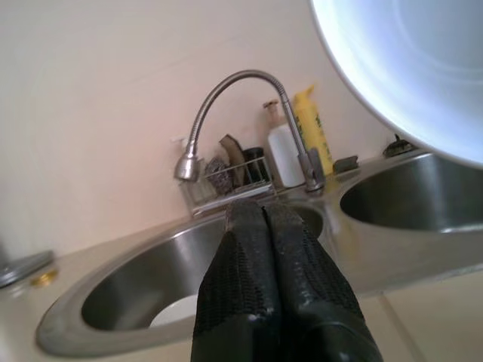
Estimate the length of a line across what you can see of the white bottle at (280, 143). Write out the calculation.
True size ≈ 18.5 cm
Edges: (267, 103), (295, 186)
Size in the image = √((295 - 267)² + (186 - 103)²) = 88 px
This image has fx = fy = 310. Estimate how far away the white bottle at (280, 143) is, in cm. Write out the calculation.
Distance from the camera = focal length · true size / size in the image = 310 · 18.5 / 88 = 65.2 cm
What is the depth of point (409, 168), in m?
0.575
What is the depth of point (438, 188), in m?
0.558
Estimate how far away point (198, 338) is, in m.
0.063
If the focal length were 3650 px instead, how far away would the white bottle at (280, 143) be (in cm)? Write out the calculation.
Distance from the camera = focal length · true size / size in the image = 3650 · 18.5 / 88 = 767.3 cm
